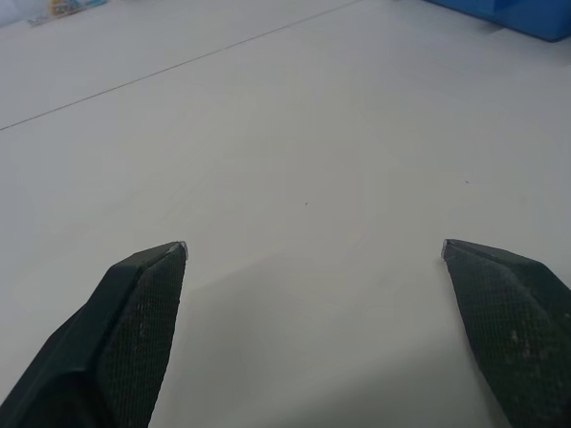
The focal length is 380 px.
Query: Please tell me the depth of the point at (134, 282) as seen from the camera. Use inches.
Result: 2.8 inches
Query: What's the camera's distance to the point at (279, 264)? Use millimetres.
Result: 123 millimetres
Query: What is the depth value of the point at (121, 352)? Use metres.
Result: 0.062 metres
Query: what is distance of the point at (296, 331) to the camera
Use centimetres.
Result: 10.5 centimetres
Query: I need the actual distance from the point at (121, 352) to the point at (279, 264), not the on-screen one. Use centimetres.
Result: 6.6 centimetres
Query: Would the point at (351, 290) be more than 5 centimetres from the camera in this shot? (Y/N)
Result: Y
